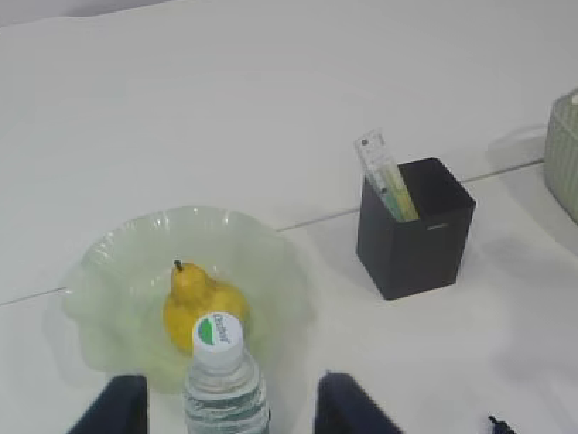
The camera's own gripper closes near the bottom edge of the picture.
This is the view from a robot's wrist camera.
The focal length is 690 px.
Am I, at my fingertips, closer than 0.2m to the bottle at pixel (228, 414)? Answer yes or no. No.
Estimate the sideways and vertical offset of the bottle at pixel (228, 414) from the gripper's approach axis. Right 0.003m and down 0.194m.
